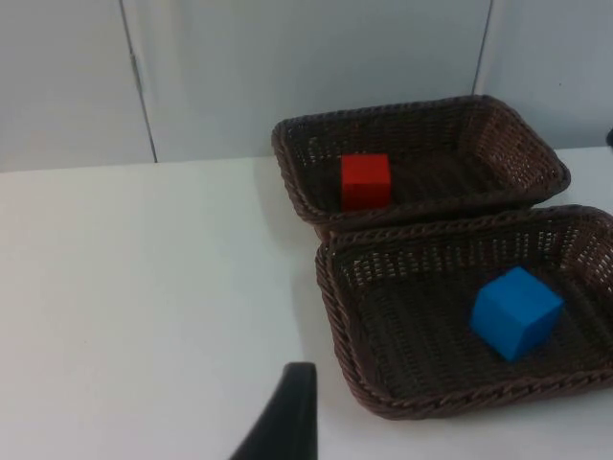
Q: How much distance separates the camera from pixel (155, 447)? Use a full sentence.
A: The estimated depth of pixel (155, 447) from the camera is 18.2 inches.
Q: What's the distance from my viewpoint to pixel (152, 430)? Use a full sentence.
A: Pixel (152, 430) appears at a camera distance of 18.6 inches.
Q: What depth does the camera see pixel (183, 82) at? Use a full sentence.
A: From the viewpoint of this photo, pixel (183, 82) is 26.5 inches away.
Q: Depth of pixel (265, 142) from the viewer? Use a full sentence.
A: The depth of pixel (265, 142) is 29.1 inches.
